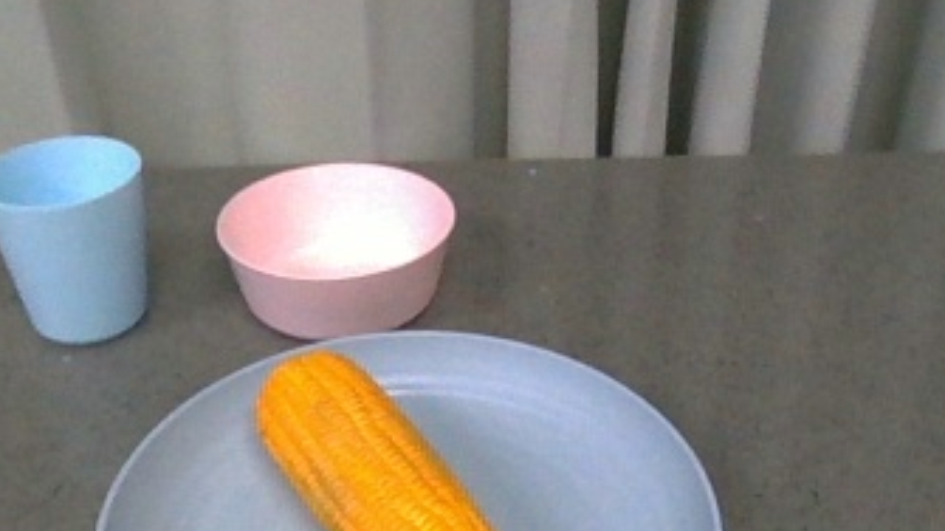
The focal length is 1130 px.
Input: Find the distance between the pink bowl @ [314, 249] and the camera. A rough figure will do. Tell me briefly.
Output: The z-distance from the camera to the pink bowl @ [314, 249] is 61 cm.
